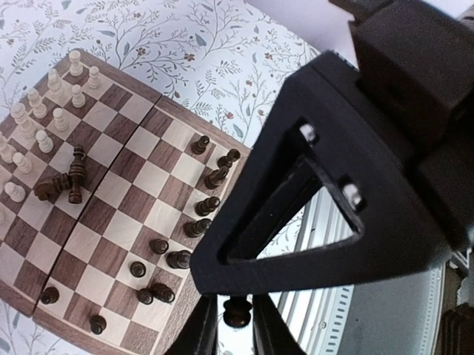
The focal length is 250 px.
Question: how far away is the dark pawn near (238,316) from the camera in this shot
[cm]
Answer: 8.4

